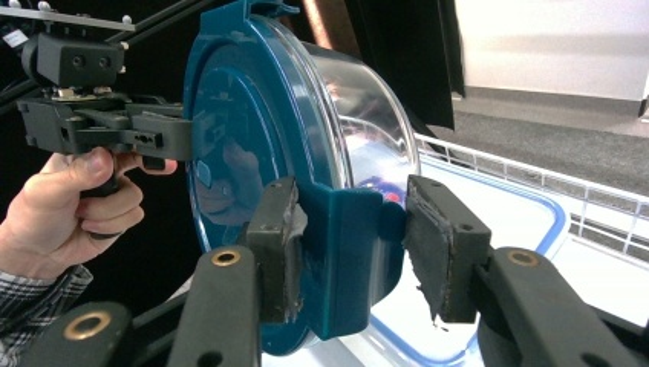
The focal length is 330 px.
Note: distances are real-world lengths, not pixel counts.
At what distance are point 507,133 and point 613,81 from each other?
0.432 m

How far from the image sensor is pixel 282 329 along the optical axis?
0.130 metres

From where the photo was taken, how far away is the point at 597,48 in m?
1.348

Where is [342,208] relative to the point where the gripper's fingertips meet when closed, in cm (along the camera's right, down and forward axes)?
(-0.4, 0.0, -2.6)

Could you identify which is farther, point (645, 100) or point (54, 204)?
point (645, 100)

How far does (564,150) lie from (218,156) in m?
1.614

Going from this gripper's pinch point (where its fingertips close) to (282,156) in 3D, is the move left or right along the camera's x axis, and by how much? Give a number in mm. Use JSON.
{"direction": "left", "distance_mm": 22}

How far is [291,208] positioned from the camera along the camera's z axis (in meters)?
0.085

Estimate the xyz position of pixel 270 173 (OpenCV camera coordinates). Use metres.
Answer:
(-0.019, -0.003, 0.121)

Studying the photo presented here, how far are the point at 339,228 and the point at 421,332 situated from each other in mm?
105

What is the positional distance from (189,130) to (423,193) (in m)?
0.154

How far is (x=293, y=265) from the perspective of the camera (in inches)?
3.01

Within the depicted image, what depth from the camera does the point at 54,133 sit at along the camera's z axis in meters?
0.196

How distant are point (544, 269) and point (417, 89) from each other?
152.9 cm

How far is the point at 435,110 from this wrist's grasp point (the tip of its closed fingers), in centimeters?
151.1

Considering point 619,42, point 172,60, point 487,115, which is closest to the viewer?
point 172,60

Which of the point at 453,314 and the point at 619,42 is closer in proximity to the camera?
the point at 453,314

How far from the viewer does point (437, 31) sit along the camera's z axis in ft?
4.115

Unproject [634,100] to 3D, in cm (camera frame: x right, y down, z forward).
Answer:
(128.6, -34.4, 137.1)

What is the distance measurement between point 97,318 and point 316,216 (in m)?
0.052

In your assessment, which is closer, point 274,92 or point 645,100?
point 274,92

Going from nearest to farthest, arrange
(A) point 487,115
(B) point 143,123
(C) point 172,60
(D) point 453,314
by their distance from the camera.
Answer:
(D) point 453,314 → (B) point 143,123 → (C) point 172,60 → (A) point 487,115

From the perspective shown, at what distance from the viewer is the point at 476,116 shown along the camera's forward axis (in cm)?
174.5

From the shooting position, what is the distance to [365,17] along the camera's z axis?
51.76 inches

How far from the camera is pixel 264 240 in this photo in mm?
69

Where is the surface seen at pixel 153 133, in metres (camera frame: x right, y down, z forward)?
(-0.098, -0.028, 0.191)

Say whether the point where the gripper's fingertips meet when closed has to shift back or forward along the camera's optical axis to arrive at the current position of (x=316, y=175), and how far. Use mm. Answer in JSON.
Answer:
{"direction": "back", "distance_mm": 20}
